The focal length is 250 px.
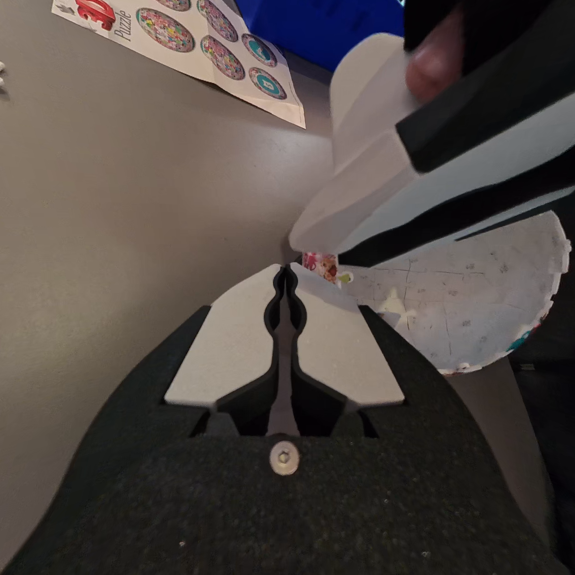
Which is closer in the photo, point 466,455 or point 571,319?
point 466,455

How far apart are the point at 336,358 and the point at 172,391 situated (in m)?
0.046

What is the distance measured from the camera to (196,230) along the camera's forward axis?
0.533ft

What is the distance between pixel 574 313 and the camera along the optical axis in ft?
0.947

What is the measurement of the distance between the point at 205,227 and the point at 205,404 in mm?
130

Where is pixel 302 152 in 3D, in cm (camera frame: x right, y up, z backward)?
(1.5, 14.1, -25.8)

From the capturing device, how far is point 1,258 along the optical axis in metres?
0.108

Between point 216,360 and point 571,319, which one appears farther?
point 571,319

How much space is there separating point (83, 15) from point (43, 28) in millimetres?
37

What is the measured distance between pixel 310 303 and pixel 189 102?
8.11 inches

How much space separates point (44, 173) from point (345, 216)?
156 mm

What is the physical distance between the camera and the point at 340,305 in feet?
0.314

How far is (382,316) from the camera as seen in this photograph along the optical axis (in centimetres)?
17.4

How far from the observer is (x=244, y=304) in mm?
96

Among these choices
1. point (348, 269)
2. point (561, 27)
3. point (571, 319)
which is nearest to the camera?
point (561, 27)

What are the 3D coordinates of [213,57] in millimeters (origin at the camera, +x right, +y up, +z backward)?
(-69, 214, -229)

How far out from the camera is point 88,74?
159mm

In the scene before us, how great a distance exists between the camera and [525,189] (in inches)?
3.15

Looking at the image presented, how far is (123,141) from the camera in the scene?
156mm

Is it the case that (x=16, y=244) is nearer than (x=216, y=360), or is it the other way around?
(x=216, y=360)

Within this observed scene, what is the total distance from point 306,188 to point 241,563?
9.70 inches

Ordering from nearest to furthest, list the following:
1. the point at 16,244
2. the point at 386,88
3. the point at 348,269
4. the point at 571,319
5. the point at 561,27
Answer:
the point at 561,27 → the point at 386,88 → the point at 16,244 → the point at 348,269 → the point at 571,319

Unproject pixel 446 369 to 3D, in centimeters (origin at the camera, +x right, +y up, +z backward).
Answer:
(7.6, -3.9, -11.9)
